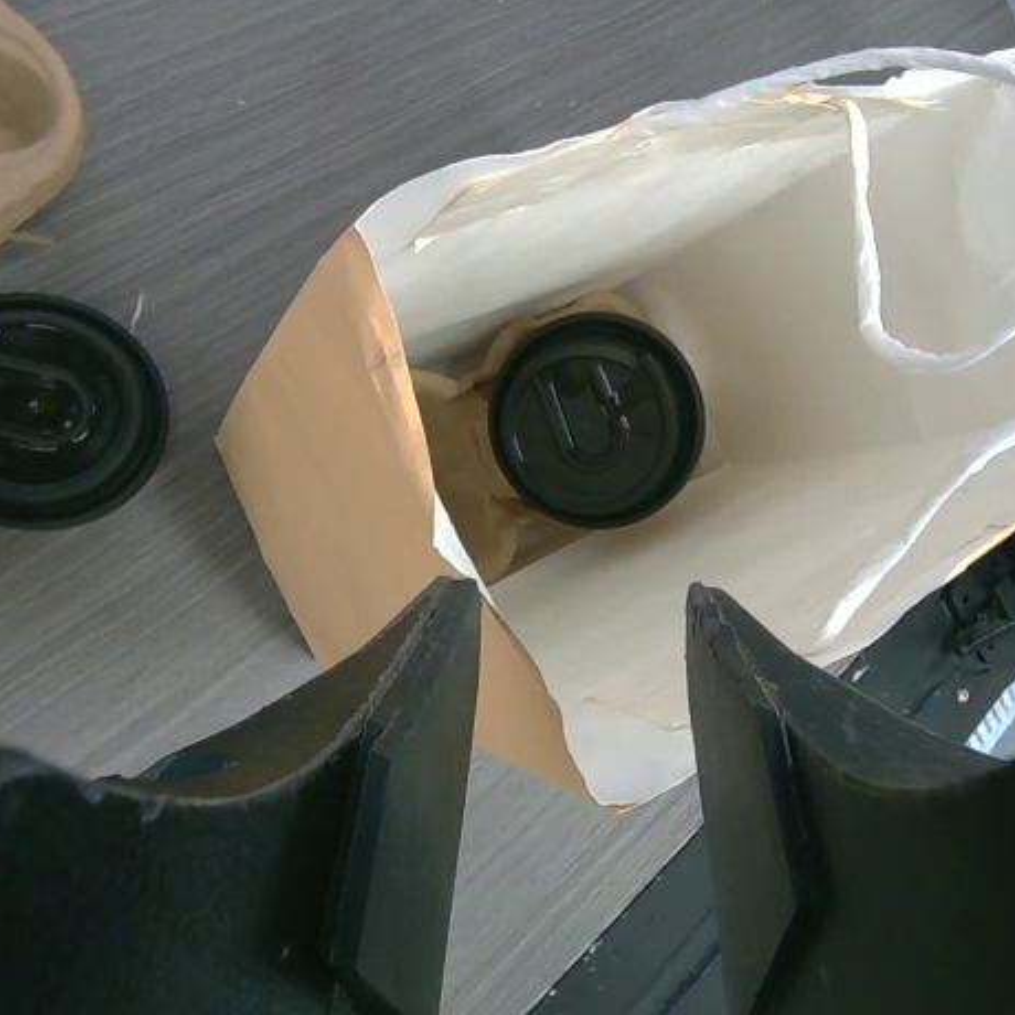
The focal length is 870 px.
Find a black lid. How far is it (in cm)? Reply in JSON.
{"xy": [29, 407], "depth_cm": 31.2}
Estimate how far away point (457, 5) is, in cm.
44.9
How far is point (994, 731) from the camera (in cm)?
60.1
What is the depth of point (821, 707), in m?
0.088
